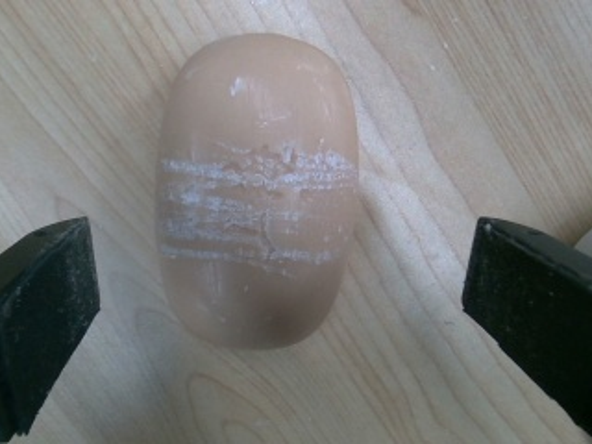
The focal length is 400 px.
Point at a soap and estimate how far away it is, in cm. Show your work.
Pixel: (258, 180)
Endpoints: (257, 34), (257, 346)
Size in pixels = 346 - 34 = 312 px
Real size ≈ 8.9 cm
Depth = focal length × real size / size in pixels = 400 × 8.9 / 312 = 11.4 cm
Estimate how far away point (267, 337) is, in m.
0.117
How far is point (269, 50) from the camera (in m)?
0.108
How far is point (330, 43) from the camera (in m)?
0.126
